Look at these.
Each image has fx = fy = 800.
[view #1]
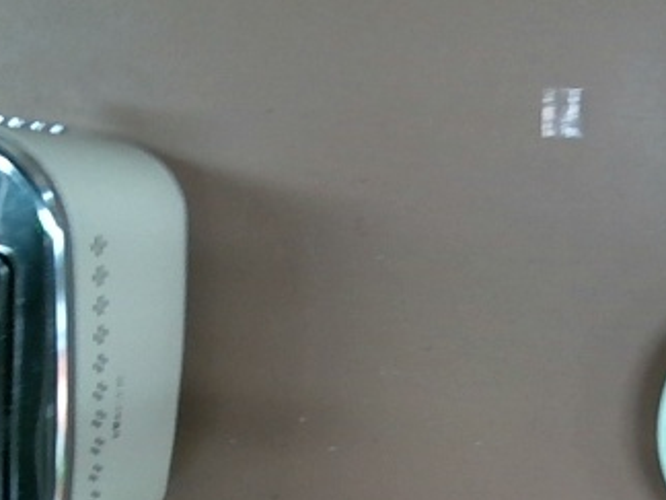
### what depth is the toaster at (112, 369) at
around 37.8 cm

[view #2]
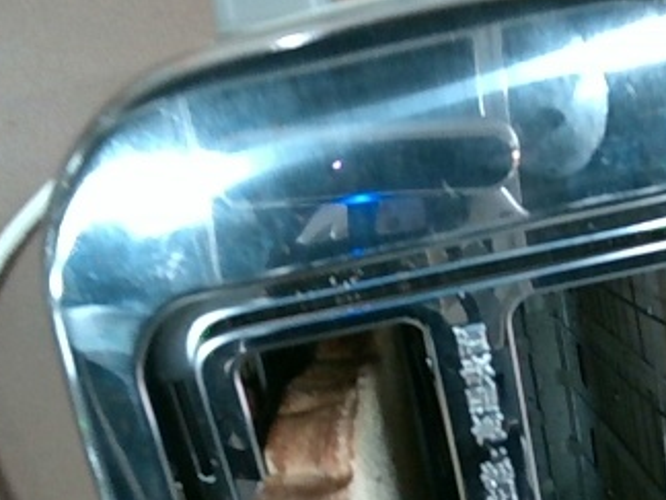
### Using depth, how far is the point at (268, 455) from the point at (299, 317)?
around 2.8 cm

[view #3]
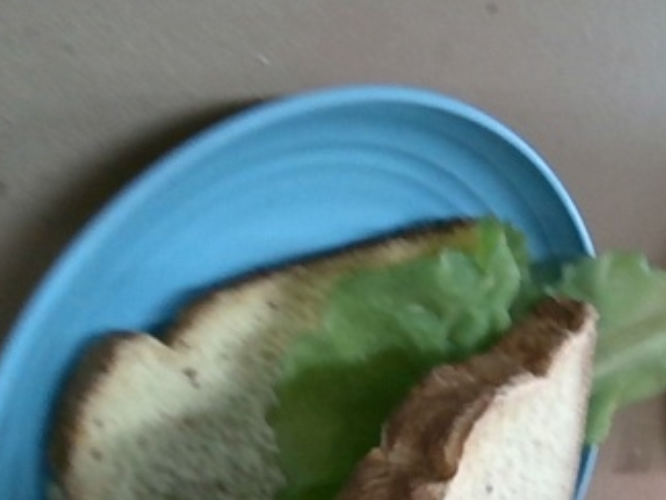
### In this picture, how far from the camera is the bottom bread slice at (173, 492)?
around 18.6 cm

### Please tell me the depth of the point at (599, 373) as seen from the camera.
around 22.3 cm

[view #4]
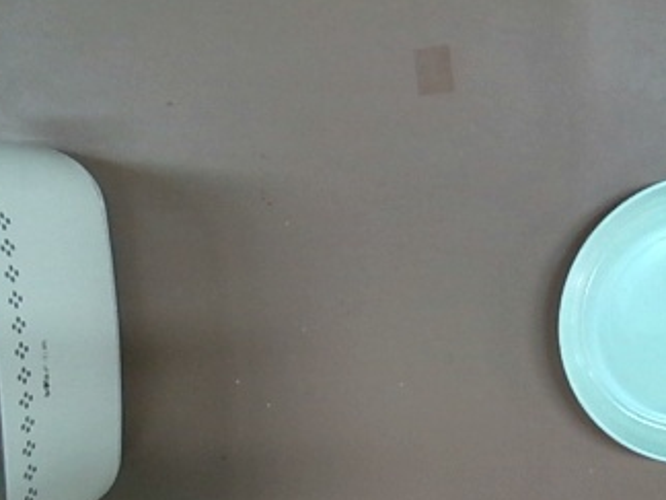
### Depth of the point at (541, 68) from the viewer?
around 53.3 cm

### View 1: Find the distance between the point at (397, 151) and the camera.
around 49.3 cm

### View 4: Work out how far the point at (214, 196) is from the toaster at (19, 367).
around 18.6 cm

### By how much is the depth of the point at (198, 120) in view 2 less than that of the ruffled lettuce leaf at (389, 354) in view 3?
5.3 cm

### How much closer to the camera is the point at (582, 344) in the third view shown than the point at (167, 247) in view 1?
26.3 cm

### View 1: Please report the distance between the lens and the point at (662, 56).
around 47.1 cm

